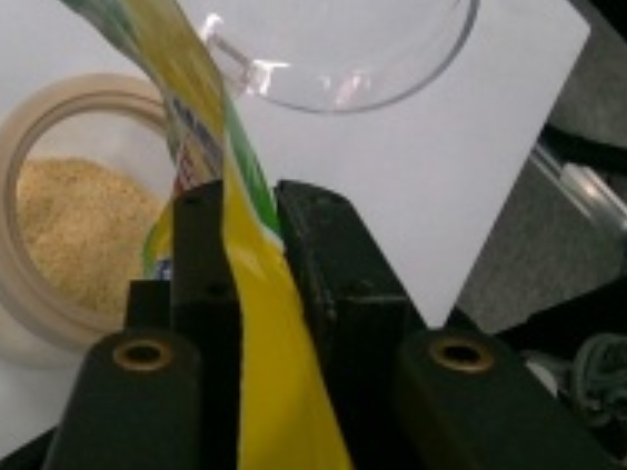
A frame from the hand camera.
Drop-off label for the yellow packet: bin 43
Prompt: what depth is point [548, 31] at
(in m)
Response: 0.461

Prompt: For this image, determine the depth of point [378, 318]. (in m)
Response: 0.082

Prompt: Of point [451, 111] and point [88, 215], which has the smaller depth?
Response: point [88, 215]

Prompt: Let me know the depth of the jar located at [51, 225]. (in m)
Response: 0.235

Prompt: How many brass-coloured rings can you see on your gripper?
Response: There are two brass-coloured rings, one on each side.

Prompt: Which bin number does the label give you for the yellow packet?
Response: The label says the yellow packet goes in bin 43.

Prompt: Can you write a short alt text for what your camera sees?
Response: A black gripper holds a yellow and green packet over a white table, beside a round container of tan, grainy contents.

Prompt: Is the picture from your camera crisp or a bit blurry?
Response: It is a bit blurry, with soft edges and little fine detail.

